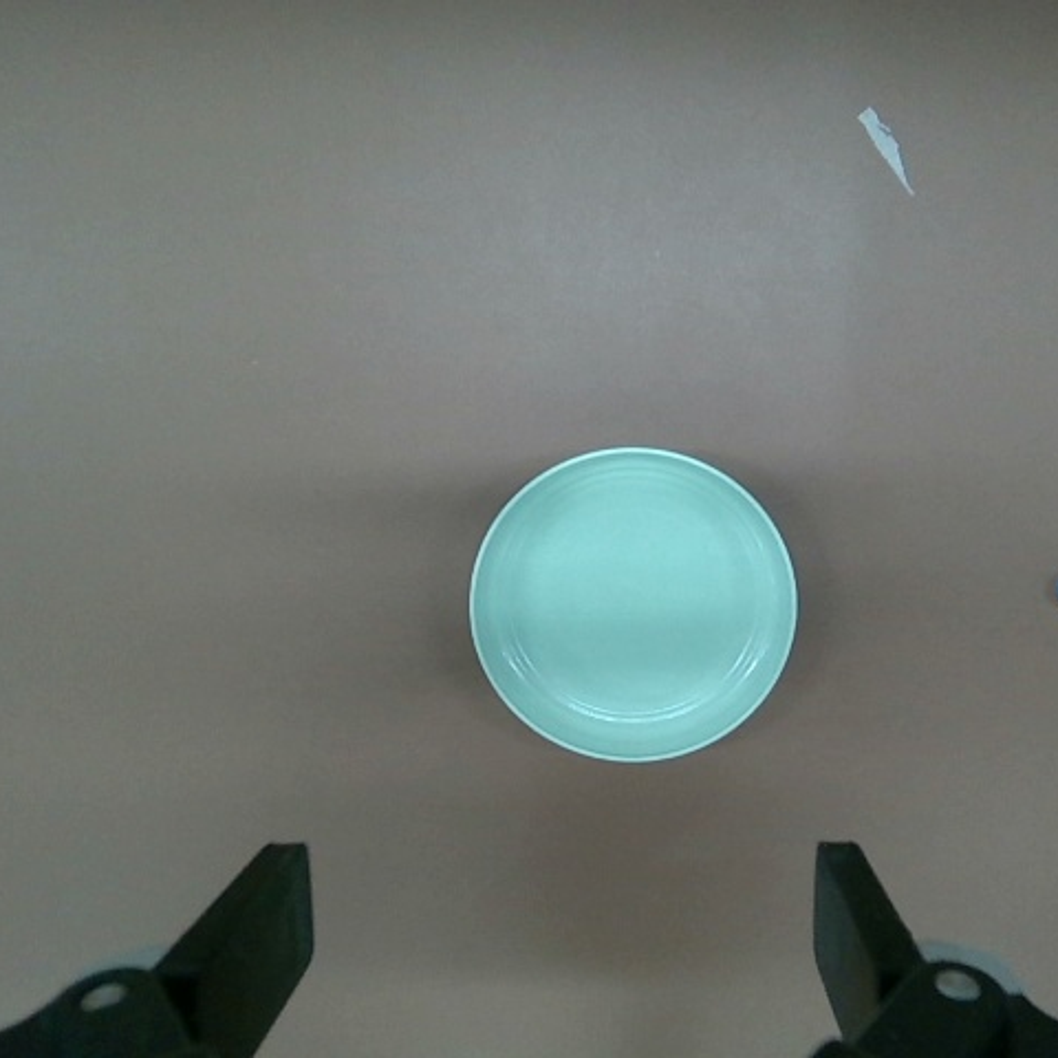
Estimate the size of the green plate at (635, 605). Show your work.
True size ≈ 19.6 cm
Opposite edges: (470, 605), (794, 605)
Apparent size = 794 - 470 = 324 px
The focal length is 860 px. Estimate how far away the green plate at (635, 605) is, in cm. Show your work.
Depth = focal length * true size / apparent size = 860 * 19.6 / 324 = 52.0 cm
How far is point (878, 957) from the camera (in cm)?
11.5
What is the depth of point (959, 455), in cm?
52.1
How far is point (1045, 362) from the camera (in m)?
0.509
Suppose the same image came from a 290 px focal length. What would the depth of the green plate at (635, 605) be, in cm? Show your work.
Depth = focal length * true size / apparent size = 290 * 19.6 / 324 = 17.5 cm
